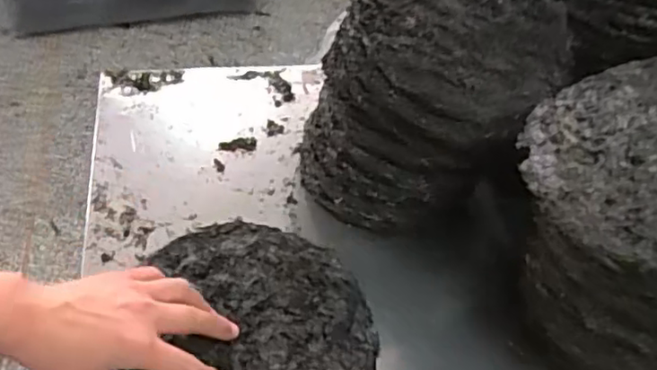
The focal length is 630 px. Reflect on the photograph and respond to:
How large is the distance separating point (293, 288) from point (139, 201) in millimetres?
328

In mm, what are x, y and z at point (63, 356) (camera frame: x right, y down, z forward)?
(-167, 107, 377)

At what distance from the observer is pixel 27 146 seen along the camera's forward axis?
1791mm

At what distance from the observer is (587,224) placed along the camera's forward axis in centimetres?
46.4

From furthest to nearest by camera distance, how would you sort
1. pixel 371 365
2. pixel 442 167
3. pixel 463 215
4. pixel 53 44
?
pixel 53 44 → pixel 463 215 → pixel 442 167 → pixel 371 365

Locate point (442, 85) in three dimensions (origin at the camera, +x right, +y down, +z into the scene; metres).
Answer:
(0.094, -0.086, 0.561)

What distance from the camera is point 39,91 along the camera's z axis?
1964 mm

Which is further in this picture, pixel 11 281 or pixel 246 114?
pixel 246 114

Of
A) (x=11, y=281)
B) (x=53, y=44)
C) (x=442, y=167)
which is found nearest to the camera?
(x=11, y=281)

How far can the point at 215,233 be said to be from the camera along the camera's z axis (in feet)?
1.735

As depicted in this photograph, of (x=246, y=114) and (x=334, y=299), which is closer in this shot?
(x=334, y=299)

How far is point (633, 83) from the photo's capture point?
1.773ft

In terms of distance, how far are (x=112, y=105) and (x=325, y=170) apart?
0.337m

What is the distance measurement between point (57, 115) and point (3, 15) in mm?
599

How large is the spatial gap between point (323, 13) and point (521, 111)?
1.944 meters

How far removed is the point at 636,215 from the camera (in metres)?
0.464

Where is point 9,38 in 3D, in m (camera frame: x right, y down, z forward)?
(-1.159, -0.533, 2.144)

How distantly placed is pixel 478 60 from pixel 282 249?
239mm

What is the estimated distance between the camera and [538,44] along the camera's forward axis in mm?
598

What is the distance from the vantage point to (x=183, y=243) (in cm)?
51.8

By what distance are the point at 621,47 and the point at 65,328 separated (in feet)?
1.718

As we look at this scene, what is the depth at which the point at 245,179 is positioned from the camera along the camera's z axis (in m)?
0.794

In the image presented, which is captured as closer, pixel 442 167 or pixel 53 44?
pixel 442 167
